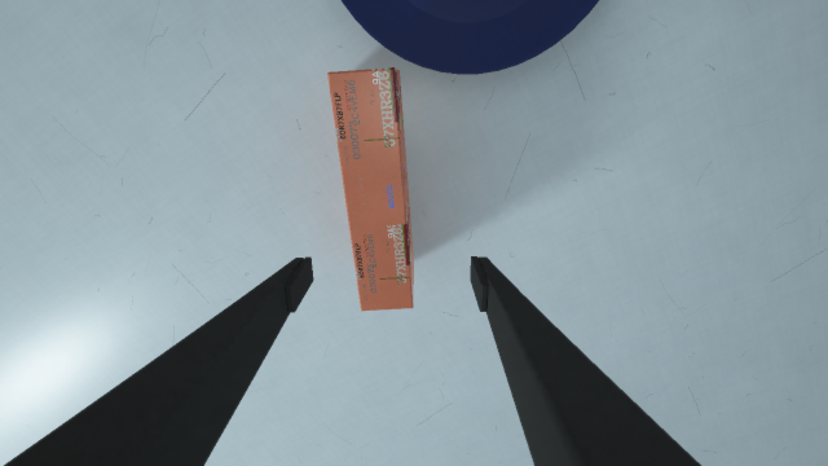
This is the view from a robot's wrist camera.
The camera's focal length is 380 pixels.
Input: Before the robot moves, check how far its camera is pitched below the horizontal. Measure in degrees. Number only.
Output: 68
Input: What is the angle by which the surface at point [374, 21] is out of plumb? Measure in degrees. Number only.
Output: 68
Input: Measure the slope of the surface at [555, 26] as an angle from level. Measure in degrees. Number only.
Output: 22
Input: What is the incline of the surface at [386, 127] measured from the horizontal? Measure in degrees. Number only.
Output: 0
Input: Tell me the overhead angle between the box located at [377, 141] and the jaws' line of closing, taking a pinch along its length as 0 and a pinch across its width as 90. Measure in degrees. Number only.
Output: 87
